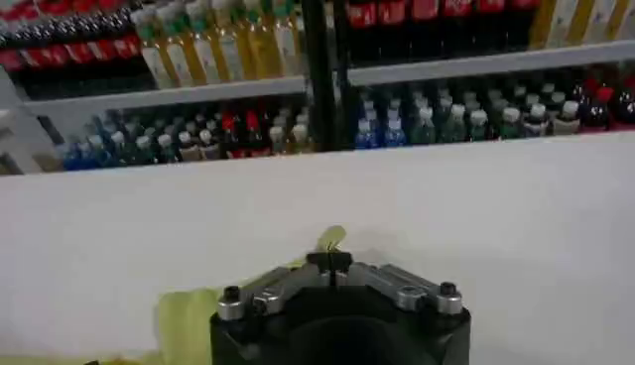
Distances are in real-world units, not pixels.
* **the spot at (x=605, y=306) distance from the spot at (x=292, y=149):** 83.8 cm.
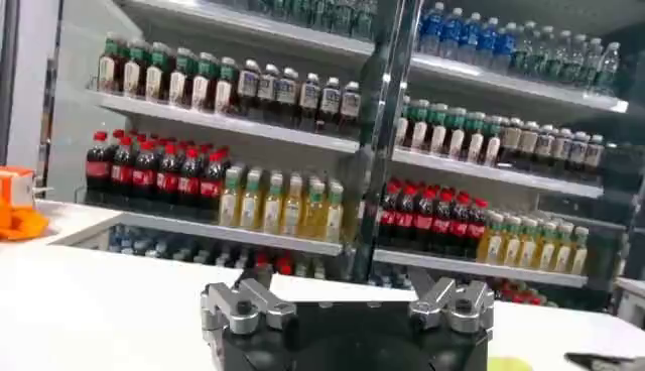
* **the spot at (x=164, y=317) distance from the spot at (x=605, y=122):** 171.1 cm.
